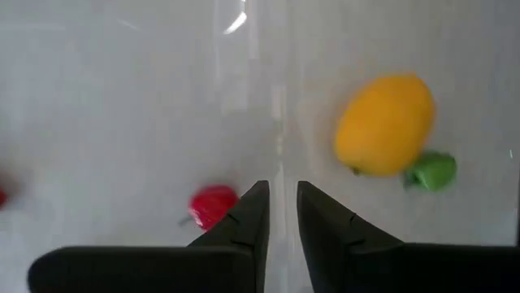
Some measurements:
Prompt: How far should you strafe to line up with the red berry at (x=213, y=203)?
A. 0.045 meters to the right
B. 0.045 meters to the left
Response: B.

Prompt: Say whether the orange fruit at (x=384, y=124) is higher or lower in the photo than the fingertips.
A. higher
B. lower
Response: A.

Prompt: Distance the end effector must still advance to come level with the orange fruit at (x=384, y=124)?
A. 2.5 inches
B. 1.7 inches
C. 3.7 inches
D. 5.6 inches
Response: A.

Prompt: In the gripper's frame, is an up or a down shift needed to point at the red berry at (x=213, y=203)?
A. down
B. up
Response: A.

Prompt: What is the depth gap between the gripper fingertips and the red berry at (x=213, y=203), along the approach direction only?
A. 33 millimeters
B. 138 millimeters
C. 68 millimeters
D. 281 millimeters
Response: C.

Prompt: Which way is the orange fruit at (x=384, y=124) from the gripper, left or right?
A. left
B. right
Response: B.

